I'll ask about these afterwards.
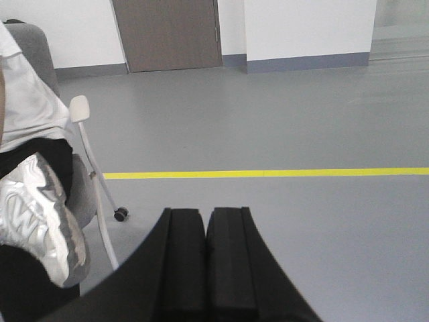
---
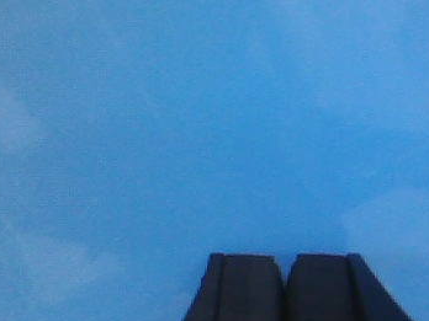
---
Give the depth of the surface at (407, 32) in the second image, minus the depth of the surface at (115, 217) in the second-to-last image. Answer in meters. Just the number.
-1.37
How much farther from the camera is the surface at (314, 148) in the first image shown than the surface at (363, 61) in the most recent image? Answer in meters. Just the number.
1.68
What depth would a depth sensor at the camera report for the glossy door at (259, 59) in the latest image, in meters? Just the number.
0.12
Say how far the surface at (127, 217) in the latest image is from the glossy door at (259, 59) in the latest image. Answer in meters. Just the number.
0.04
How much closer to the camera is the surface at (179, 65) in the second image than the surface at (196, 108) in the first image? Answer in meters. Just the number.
2.32
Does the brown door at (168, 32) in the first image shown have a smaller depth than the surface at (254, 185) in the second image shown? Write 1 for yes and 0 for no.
0
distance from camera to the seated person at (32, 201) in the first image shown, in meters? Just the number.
0.66
